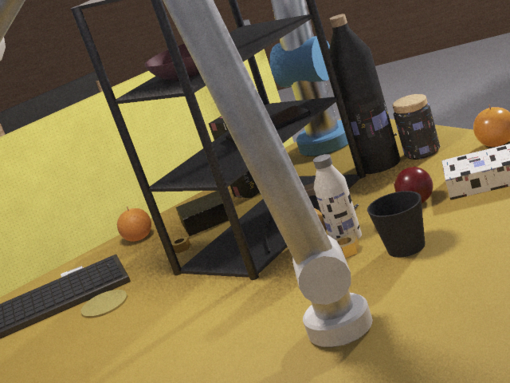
Question: Need depth of point (37, 45) from the camera. Measure in feet.
Answer: 18.6 feet

Question: Need depth of the nut at pixel (181, 244) from the camera. Measure in feet.
Answer: 5.6 feet

Question: Need depth of the cup at pixel (399, 227) from the camera. Measure in feet.
Answer: 4.6 feet

Question: Need depth of point (43, 45) from the camera. Measure in feet.
Answer: 18.5 feet

